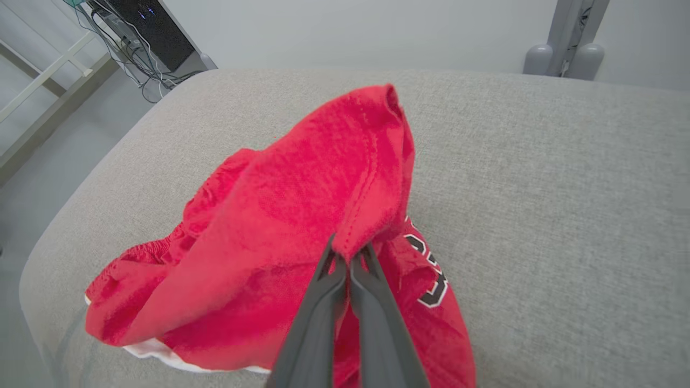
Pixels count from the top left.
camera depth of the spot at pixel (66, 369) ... 9.9 in
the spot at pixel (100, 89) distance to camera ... 63.6 in
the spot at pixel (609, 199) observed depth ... 6.4 in
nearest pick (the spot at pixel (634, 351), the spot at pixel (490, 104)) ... The spot at pixel (634, 351)
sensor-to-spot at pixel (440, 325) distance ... 5.5 in
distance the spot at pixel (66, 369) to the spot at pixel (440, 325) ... 14.3 in
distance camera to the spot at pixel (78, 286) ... 11.7 in
